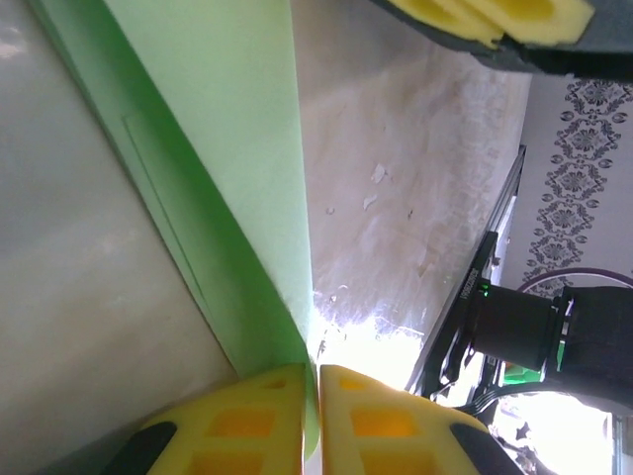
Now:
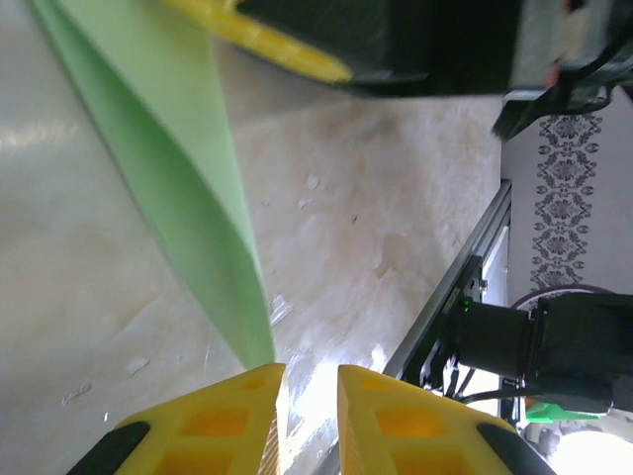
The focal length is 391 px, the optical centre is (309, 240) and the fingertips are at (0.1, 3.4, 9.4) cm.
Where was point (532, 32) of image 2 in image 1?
out of view
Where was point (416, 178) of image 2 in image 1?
[464, 154]
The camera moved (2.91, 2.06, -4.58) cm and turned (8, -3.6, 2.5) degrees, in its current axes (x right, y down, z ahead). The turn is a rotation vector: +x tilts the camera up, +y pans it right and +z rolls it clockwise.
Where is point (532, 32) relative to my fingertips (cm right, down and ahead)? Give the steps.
Match in image 1: out of view, so can't triangulate
Depth by eye ≈ 7.5 cm
Right of the camera = (x - centre x) * depth / focal length = (532 - 309) * 7.5 / 391 = 4.3 cm
Down from the camera = (y - centre y) * depth / focal length = (32 - 240) * 7.5 / 391 = -4.0 cm
From the fingertips = (right, down, depth) - fingertips = (4.3, -4.0, 7.5) - (0.1, 3.4, 9.4) = (4.2, -7.4, -1.9) cm
Between the fingers? no
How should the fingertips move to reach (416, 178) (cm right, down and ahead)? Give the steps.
Match in image 1: (464, 154)
Lens distortion: small
Without the rotation = (464, 154) rotated by (-8, 3.6, -2.5) degrees = (487, 201)
Parallax in x = 487 - 416 = 71 px
Pixels from centre = 487 - 309 = 178 px
Depth = (focal length * move right - pixels from centre * move ahead) / parallax = (391 * 2.91 - 178 * (-4.58)) / 71 = (1137.81 - (-815.24)) / 71 = 1953.05 / 71 = 27.5 cm
Right of the camera = (x - centre x) * depth / focal length = (416 - 309) * 27.5 / 391 = 7.5 cm
Down from the camera = (y - centre y) * depth / focal length = (178 - 240) * 27.5 / 391 = -4.4 cm
From the fingertips = (right, down, depth) - fingertips = (7.5, -4.4, 27.5) - (0.1, 3.4, 9.4) = (7.4, -7.8, 18.1) cm
Between the fingers? no
